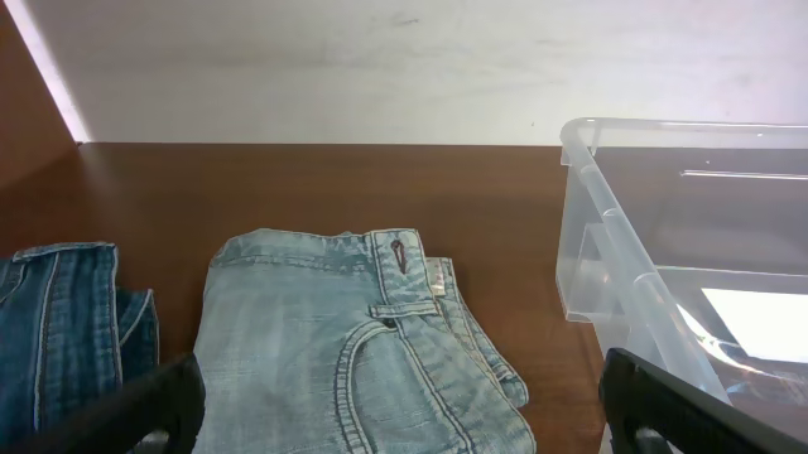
### How much does the wrist need to advance for the fingertips to be even with the dark garment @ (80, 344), in meters? Round it. Leave out the unit.
0.12

### In this wrist-cam shot, is the container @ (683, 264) right of the fingers? Write 1 for yes and 0 for no.
1

### What's the approach distance from the fingertips to the container, in meters? Round it. Leave out the unit.
0.24

### Identify whether the dark garment is left or right of the gripper in the image.
left

